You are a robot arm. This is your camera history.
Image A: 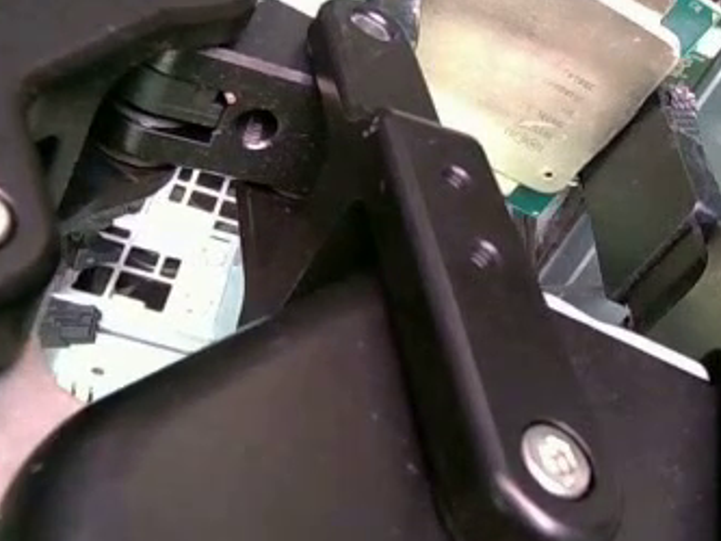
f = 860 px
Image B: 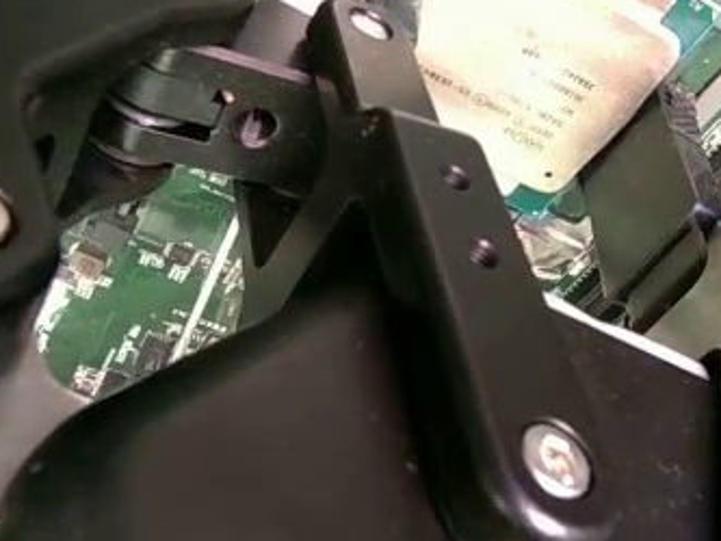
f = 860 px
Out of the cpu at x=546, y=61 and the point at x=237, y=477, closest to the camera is the point at x=237, y=477.
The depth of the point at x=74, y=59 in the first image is 3.3 in.
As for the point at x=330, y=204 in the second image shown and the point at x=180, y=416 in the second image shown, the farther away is the point at x=330, y=204 in the second image shown.
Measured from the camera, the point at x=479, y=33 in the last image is 5.3 in away.
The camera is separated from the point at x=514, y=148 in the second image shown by 5.9 in.
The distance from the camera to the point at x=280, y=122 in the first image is 4.4 in.
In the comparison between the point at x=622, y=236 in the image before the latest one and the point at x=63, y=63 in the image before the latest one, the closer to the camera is the point at x=63, y=63 in the image before the latest one.
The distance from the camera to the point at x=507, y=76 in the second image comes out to 5.5 in.
